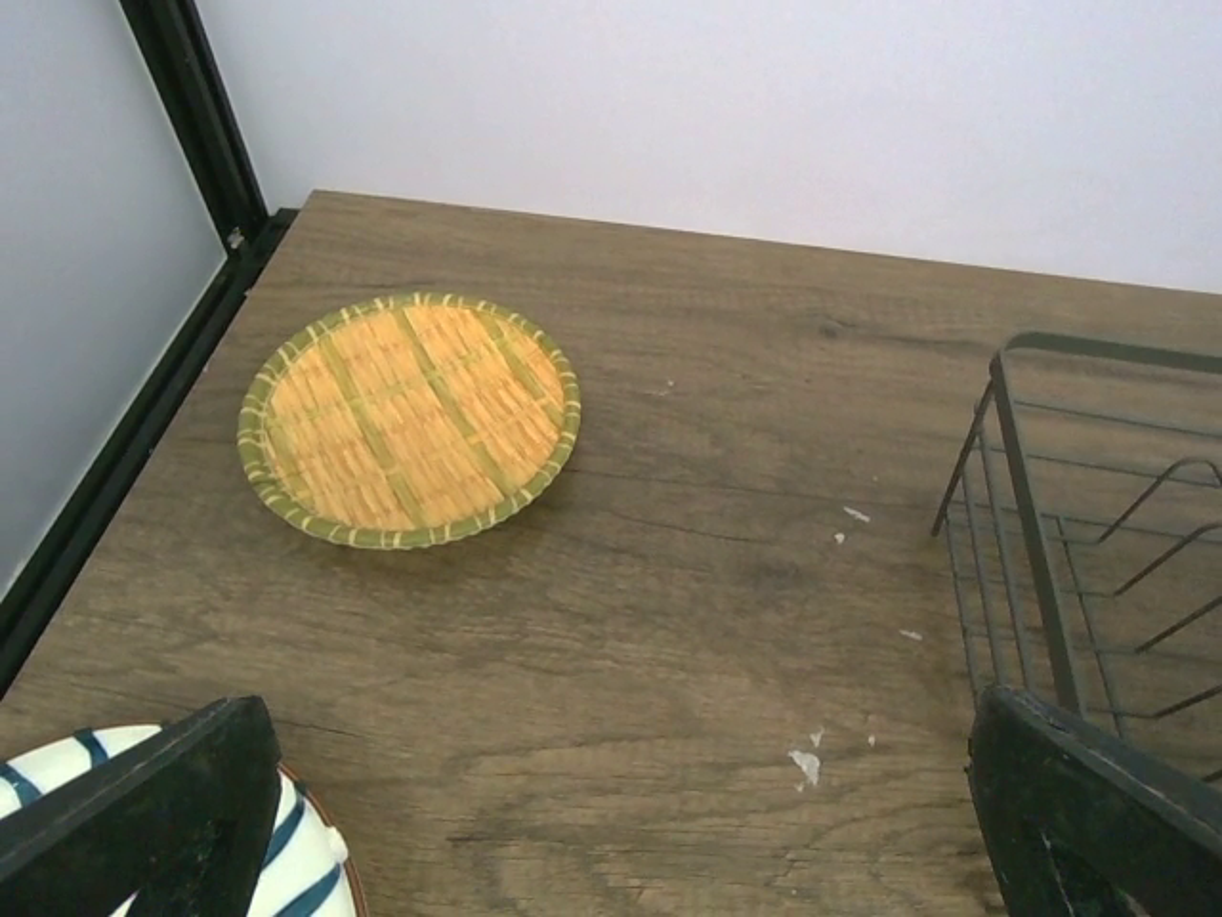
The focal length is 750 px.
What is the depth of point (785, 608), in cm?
36.8
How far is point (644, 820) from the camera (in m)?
0.305
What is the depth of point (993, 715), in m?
0.088
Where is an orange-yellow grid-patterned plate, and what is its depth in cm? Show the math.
Location: (417, 415)
Endpoints: (238, 445), (577, 396)
Apparent size = √((577 − 238)² + (445 − 396)²) = 343 px
Physical size ≈ 17.6 cm
Distance from the camera = focal length × physical size ÷ apparent size = 750 × 17.6 ÷ 343 = 38.5 cm
